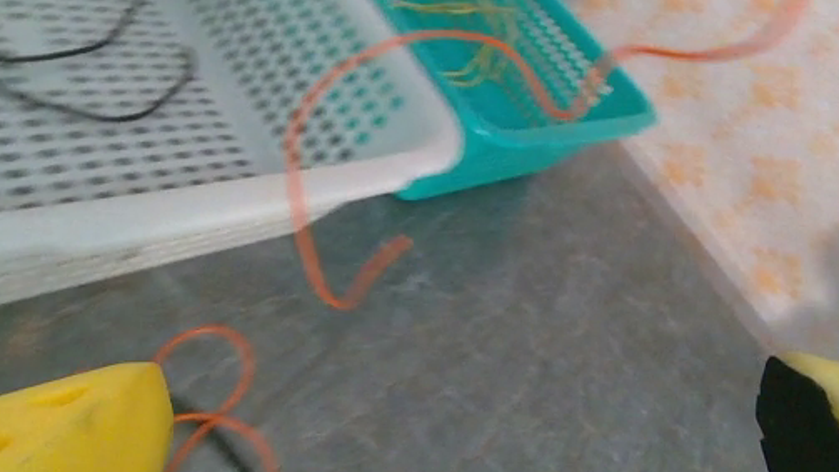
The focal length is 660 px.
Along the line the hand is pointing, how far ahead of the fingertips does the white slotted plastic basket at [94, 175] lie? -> approximately 19.9cm
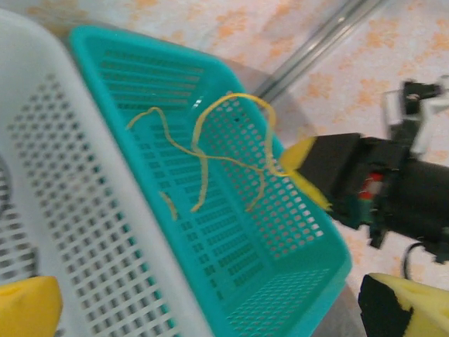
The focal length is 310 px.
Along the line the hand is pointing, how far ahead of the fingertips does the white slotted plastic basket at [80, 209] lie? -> approximately 13.6cm
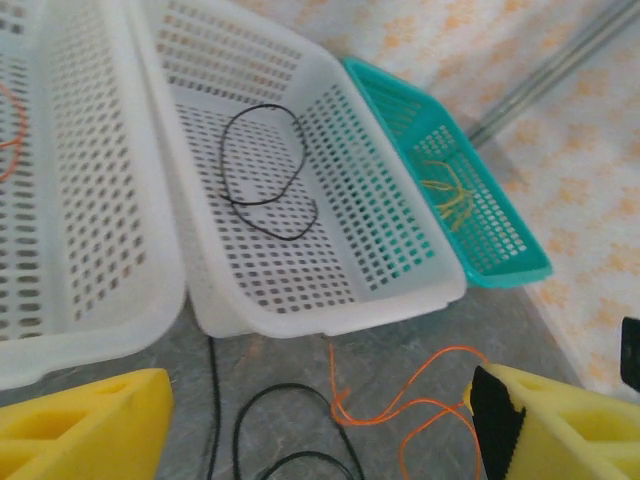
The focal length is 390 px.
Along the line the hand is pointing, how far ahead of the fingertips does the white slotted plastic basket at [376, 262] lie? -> approximately 30.5cm
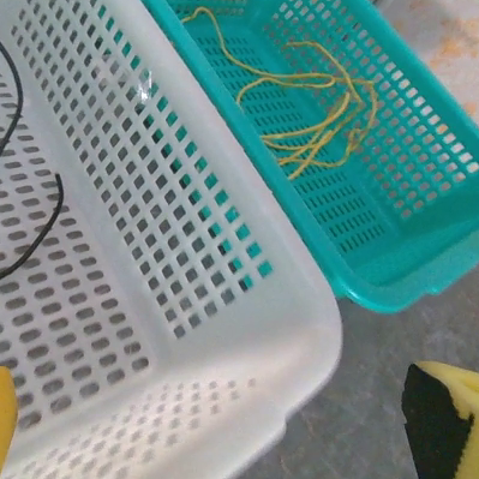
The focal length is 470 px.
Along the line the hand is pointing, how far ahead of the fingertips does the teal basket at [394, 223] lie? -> approximately 32.4cm
